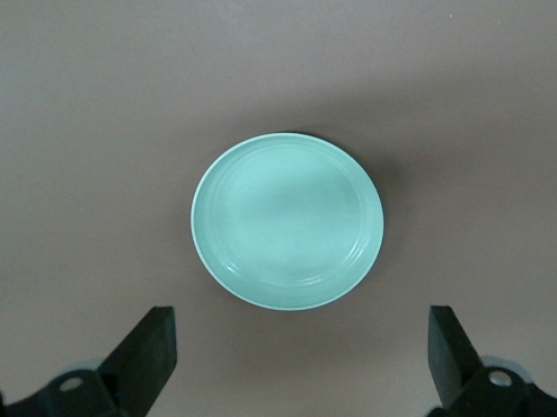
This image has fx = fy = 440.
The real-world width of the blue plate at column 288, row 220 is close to 19.6cm.
